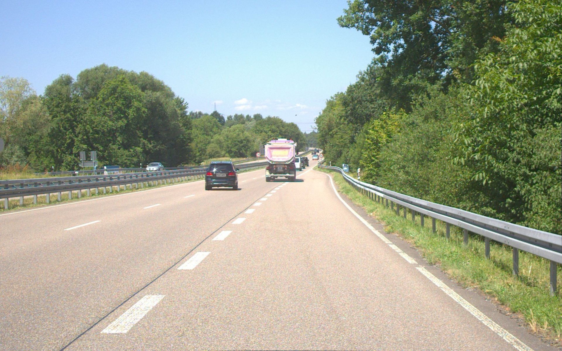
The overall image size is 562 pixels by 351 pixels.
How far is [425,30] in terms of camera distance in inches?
1556

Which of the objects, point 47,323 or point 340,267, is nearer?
point 47,323

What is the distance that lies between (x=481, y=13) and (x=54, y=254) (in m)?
12.6

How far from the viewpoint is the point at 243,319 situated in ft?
33.4

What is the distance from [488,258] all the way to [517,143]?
3799 mm

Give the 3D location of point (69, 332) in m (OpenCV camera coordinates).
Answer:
(-1.94, 1.48, 9.28)

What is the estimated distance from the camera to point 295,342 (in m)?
8.81

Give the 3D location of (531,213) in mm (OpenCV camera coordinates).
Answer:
(4940, 818, 19586)

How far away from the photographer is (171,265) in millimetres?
15786

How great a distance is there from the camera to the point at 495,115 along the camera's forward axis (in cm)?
1910

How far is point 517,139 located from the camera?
18962 millimetres

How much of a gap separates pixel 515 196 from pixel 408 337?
11.3 meters

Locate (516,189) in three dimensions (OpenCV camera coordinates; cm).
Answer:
(466, 34, 1971)

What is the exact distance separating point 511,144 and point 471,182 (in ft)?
4.33

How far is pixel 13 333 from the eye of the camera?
9339 mm

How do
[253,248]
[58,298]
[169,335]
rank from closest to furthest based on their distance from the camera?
[169,335]
[58,298]
[253,248]

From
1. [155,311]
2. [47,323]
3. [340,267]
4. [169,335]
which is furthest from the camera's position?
[340,267]

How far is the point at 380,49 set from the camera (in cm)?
3803

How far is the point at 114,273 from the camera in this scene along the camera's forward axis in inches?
572

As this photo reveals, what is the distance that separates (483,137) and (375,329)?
1134 cm

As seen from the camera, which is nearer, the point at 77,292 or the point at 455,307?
the point at 455,307

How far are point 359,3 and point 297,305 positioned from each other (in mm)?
27013

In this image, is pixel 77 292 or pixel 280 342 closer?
pixel 280 342
